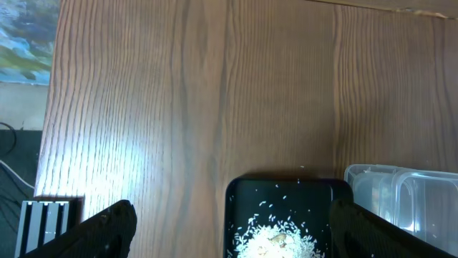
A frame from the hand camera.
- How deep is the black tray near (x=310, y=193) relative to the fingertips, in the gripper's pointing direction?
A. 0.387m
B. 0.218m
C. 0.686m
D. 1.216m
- B. 0.218m
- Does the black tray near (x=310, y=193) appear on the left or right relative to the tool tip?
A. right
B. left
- A. right
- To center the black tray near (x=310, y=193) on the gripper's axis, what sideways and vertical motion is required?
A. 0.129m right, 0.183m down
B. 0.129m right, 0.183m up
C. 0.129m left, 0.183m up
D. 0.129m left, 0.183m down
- A. 0.129m right, 0.183m down
